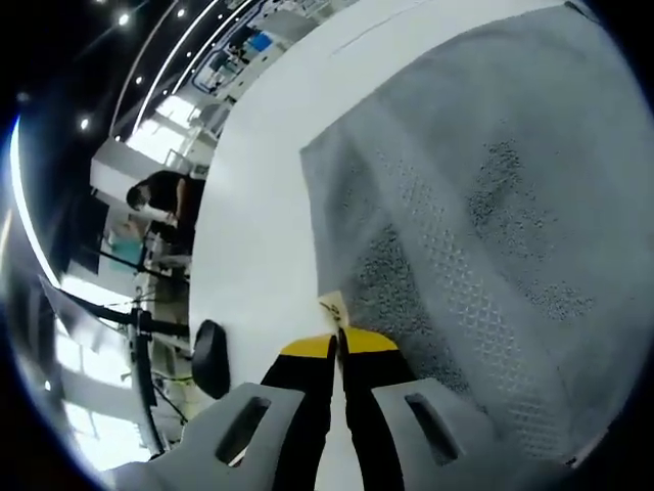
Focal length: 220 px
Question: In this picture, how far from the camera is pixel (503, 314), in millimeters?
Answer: about 75 mm

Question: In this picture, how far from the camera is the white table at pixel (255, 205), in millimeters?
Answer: about 254 mm

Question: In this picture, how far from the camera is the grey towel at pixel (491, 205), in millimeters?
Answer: about 94 mm

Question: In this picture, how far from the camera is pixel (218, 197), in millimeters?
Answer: about 382 mm

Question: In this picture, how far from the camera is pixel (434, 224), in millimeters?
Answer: about 113 mm

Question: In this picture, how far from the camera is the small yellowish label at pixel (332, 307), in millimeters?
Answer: about 138 mm

